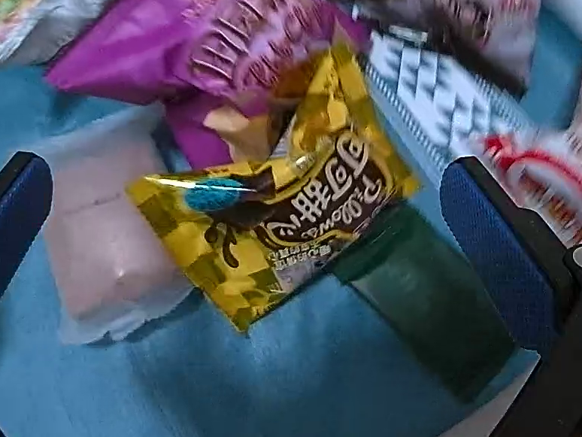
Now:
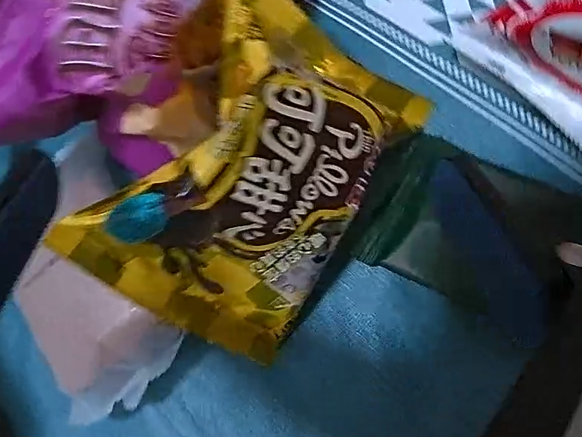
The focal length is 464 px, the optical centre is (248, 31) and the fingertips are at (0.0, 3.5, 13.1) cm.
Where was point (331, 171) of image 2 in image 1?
[354, 206]
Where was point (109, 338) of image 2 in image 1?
[129, 277]
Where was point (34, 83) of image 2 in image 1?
[164, 65]
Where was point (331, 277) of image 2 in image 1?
[308, 282]
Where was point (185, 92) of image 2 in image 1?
[266, 114]
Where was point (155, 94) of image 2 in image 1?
[252, 109]
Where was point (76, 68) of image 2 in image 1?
[204, 68]
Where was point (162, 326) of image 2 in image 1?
[180, 279]
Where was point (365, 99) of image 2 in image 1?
[386, 165]
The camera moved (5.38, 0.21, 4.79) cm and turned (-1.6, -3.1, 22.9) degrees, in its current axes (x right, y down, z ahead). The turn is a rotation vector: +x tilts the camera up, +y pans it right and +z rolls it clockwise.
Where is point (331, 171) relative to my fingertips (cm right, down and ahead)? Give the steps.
Same point in image 1: (354, 206)
Lens distortion: too large to triangulate
Depth by eye ≈ 13.5 cm
Right of the camera ≈ 2.5 cm
Down from the camera ≈ 4.2 cm
Offset = (right, down, depth) - fingertips = (2.5, 4.2, 13.5) - (0.0, 3.5, 13.1) = (2.5, 0.7, 0.4) cm
Between the fingers? maybe
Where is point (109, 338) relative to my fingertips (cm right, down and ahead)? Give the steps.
Same point in image 1: (129, 277)
Lens distortion: too large to triangulate
Depth by eye ≈ 14.6 cm
Right of the camera ≈ -5.5 cm
Down from the camera ≈ 12.0 cm
Offset = (right, down, depth) - fingertips = (-5.5, 12.0, 14.6) - (0.0, 3.5, 13.1) = (-5.5, 8.5, 1.5) cm
Between the fingers? no
